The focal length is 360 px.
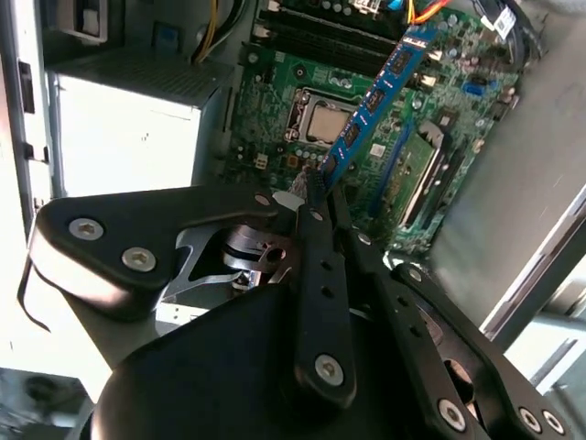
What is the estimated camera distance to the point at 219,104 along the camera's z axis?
0.923ft

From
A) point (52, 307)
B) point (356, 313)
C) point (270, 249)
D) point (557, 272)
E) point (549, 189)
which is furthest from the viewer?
point (549, 189)

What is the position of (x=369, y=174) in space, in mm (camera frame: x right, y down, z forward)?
(80, -44, 377)

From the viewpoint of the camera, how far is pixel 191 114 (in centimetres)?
20.1

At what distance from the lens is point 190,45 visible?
1.054 ft

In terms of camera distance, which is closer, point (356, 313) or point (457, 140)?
point (356, 313)

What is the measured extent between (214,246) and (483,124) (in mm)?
330

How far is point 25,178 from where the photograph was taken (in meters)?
0.21

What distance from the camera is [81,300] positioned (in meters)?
0.07

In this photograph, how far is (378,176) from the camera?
0.38 meters

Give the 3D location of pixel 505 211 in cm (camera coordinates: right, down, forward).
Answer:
(18.6, -0.5, 31.2)

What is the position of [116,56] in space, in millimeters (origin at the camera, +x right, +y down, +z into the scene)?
(-125, -115, 257)

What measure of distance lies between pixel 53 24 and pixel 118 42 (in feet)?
0.46

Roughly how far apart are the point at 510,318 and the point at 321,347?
25.5 cm

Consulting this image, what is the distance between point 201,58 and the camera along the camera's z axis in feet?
1.00

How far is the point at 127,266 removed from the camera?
72mm

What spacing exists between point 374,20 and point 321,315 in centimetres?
29.0

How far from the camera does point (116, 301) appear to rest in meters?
0.07

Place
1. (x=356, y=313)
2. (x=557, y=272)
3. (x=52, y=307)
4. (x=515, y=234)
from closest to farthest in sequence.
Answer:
(x=52, y=307)
(x=356, y=313)
(x=557, y=272)
(x=515, y=234)

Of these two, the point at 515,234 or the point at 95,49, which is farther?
the point at 515,234

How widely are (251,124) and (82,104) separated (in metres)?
0.17

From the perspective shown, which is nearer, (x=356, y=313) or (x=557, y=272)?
(x=356, y=313)
